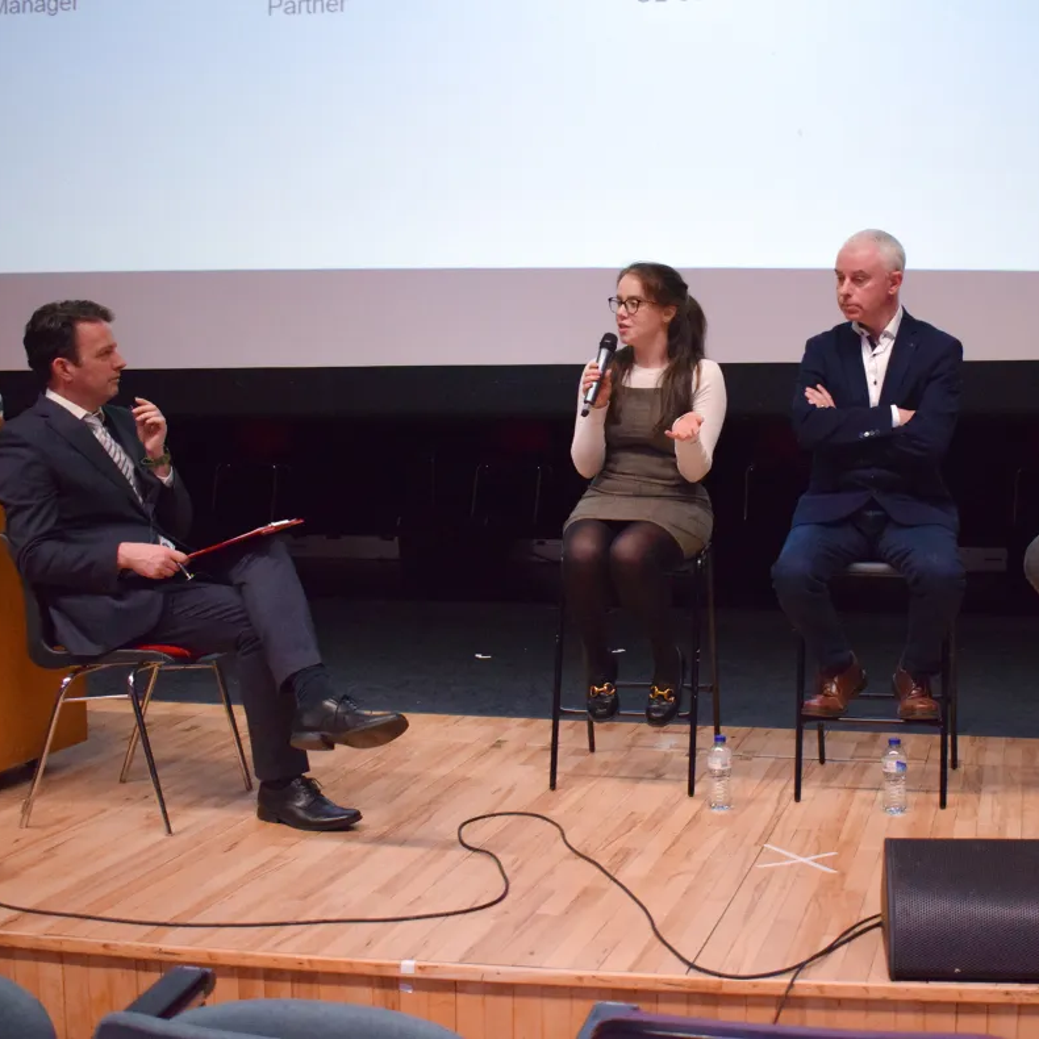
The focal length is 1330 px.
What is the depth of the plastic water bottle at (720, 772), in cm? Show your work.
Opposite edges: (719, 734), (719, 810)
True size: about 15.9 cm
Size in pixels = 810 - 734 = 76 px
Depth = focal length * true size / size in pixels = 1330 * 15.9 / 76 = 278.2 cm
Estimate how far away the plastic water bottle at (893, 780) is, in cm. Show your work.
Opposite edges: (894, 736), (894, 815)
True size: about 16.0 cm
Size in pixels = 815 - 736 = 79 px
Depth = focal length * true size / size in pixels = 1330 * 16.0 / 79 = 269.4 cm
